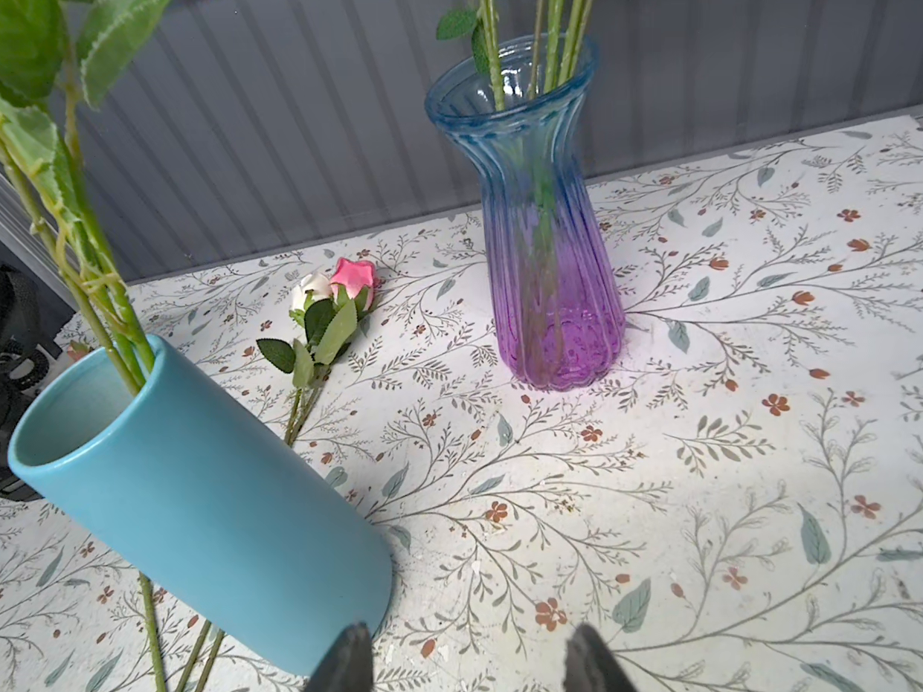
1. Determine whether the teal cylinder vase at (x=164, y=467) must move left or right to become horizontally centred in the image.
right
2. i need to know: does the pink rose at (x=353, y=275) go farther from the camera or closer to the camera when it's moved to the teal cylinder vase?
closer
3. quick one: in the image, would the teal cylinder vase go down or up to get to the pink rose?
up
